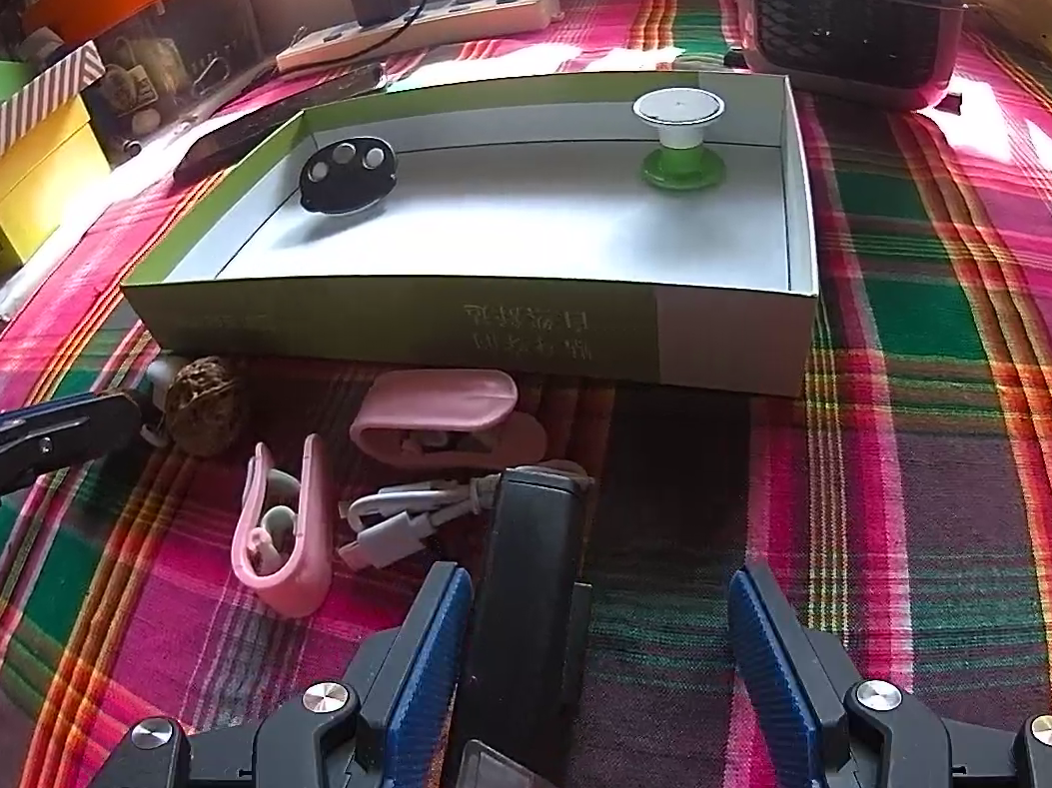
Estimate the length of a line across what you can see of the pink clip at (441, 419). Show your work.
Actual size ≈ 4.6 cm
Edge pixels: (355, 419), (536, 419)
Size in the image = 536 − 355 = 181 px
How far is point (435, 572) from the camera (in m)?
0.109
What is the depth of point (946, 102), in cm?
27.5
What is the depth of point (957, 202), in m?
0.213
